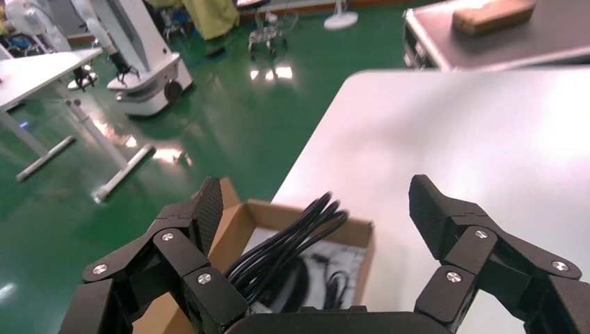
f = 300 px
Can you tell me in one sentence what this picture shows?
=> A robot gripper's two black fingers frame an open cardboard box holding a bundle of black cable, beside a white table in a workshop-like room.
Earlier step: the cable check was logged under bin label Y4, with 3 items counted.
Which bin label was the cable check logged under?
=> Y4
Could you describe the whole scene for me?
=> Two black gripper fingers reach in from the bottom of the view, with a white tabletop on the right and an open cardboard box containing black cable between them. Behind them is a shiny floor with white machinery and a white table on the left. At the top right, a brown object rests on a dark surface with a metallic edge.
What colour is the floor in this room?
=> Green
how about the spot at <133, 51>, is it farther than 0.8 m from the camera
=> yes
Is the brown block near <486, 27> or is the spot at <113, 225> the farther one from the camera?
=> the spot at <113, 225>
